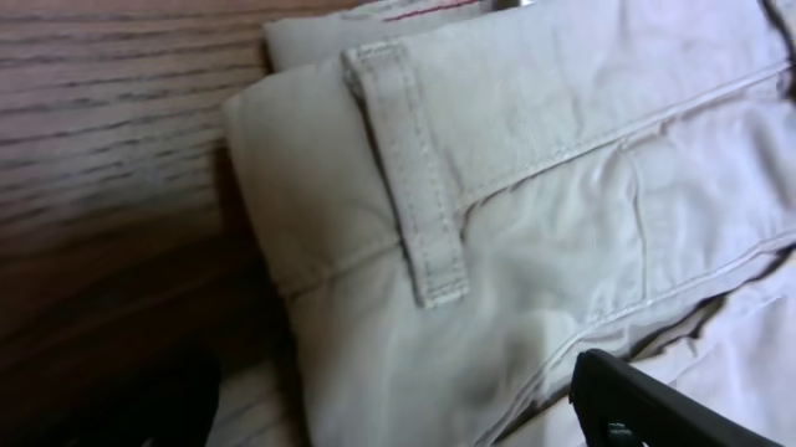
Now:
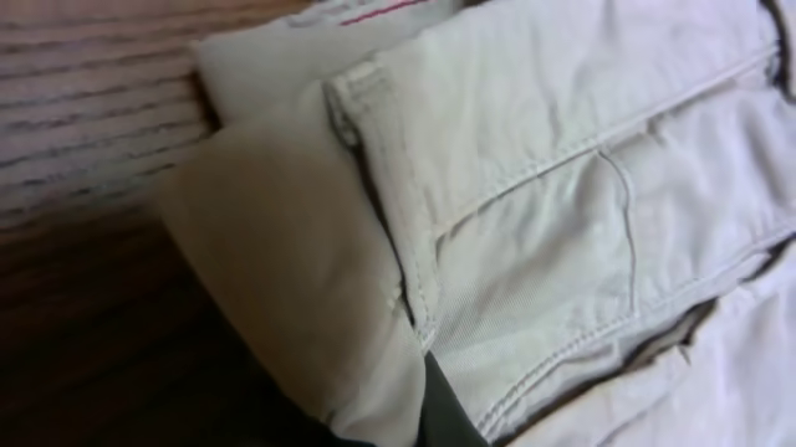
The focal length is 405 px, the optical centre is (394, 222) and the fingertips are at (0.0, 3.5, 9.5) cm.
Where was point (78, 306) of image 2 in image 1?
[157, 246]
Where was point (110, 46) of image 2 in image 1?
[197, 35]
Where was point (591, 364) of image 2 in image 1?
[603, 345]
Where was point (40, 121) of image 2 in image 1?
[140, 93]
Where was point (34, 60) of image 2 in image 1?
[140, 45]
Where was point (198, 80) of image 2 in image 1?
[266, 53]
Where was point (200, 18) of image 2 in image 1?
[266, 14]
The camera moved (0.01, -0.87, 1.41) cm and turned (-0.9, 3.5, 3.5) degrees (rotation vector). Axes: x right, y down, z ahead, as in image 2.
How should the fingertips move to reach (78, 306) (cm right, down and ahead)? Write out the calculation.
Same point in image 1: (157, 246)
Lens distortion: small
Corrected for the turn = (157, 246) rotated by (0.9, -3.5, -3.5) degrees = (125, 256)
Parallax in y = 256 - 306 = -50 px
Pixels from centre = 256 - 222 = 34 px
Depth = (focal length * move down - pixels from centre * move ahead) / parallax = (405 * (-0.87) - 34 * 1.41) / (-50) = (-352.35 - 47.94) / (-50) = -400.29 / (-50) = 8.0 cm
Right of the camera = (x - centre x) * depth / focal length = (78 - 394) * 8.0 / 405 = -6.2 cm
Down from the camera = (y - centre y) * depth / focal length = (306 - 222) * 8.0 / 405 = 1.7 cm
Offset = (right, down, depth) - fingertips = (-6.2, 1.7, 8.0) - (0.0, 3.5, 9.5) = (-6.2, -1.8, -1.5) cm
Between the fingers? no
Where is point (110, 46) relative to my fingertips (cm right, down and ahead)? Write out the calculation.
Same point in image 1: (197, 35)
Lens distortion: small
Corrected for the turn = (197, 35) rotated by (0.9, -3.5, -3.5) degrees = (152, 34)
Parallax in x = 152 - 110 = 42 px
Pixels from centre = 152 - 394 = -242 px
Depth = (focal length * move right - pixels from centre * move ahead) / parallax = (405 * 0.01 - (-242) * 1.41) / 42 = (4.05 - (-341.22)) / 42 = 345.27 / 42 = 8.2 cm
Right of the camera = (x - centre x) * depth / focal length = (110 - 394) * 8.2 / 405 = -5.8 cm
Down from the camera = (y - centre y) * depth / focal length = (46 - 222) * 8.2 / 405 = -3.6 cm
Offset = (right, down, depth) - fingertips = (-5.8, -3.6, 8.2) - (0.0, 3.5, 9.5) = (-5.8, -7.1, -1.3) cm
Between the fingers? no
